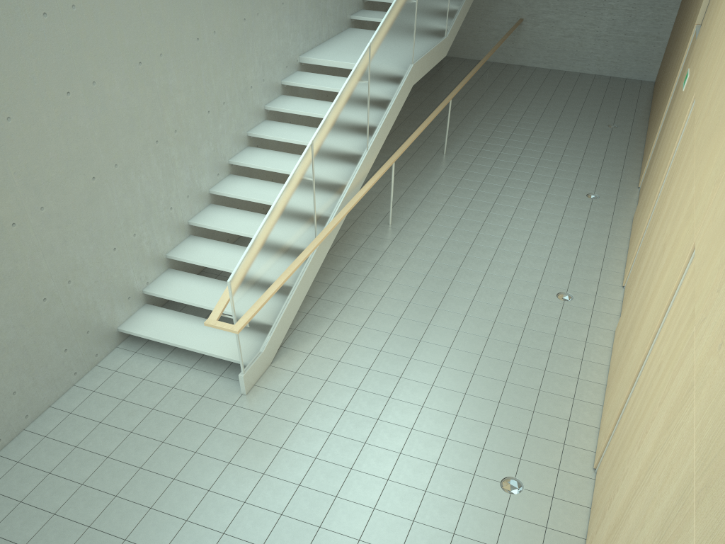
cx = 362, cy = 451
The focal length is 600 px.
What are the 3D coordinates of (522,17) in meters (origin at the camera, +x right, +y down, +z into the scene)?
(3.43, -9.35, 12.94)

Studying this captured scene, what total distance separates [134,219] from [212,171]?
1420 millimetres

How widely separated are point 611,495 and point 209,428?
3.31m

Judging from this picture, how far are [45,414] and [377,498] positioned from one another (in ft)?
10.1

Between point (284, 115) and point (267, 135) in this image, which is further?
point (284, 115)

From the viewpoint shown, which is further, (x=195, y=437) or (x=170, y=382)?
(x=170, y=382)

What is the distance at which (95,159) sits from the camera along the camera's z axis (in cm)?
517

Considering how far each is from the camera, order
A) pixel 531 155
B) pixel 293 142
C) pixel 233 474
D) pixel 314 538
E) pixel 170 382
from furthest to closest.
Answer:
pixel 531 155 > pixel 293 142 > pixel 170 382 > pixel 233 474 > pixel 314 538

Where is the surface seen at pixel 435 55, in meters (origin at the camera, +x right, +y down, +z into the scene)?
(0.99, -5.41, 8.20)

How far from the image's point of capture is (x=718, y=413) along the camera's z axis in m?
2.20

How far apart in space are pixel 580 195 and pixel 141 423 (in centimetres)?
713

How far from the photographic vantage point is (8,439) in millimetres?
5112

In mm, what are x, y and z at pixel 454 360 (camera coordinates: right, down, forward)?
(928, -923, 6044)

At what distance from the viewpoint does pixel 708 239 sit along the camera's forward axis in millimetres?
3211

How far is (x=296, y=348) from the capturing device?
6.13 meters

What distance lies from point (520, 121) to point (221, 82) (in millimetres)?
6576

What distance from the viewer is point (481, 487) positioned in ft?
16.0

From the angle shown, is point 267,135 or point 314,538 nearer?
point 314,538

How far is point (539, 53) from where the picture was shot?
1326 centimetres

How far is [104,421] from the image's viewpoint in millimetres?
5329

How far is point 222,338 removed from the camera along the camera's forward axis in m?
5.93

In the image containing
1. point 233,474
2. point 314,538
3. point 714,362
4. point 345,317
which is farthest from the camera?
point 345,317

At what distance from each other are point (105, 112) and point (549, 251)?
5.23 meters
